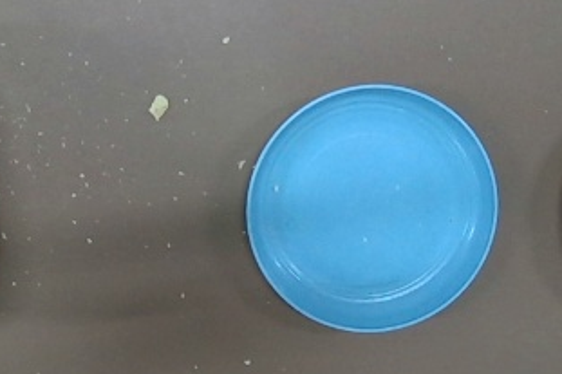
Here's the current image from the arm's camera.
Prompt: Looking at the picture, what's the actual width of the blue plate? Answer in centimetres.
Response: approximately 19.8 centimeters

